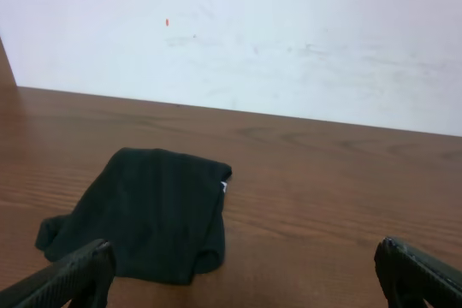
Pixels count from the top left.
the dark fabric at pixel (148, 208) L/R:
Left
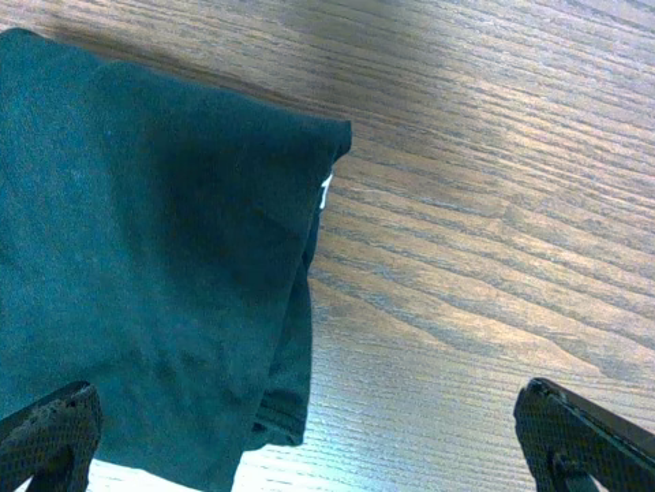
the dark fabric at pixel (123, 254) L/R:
Left
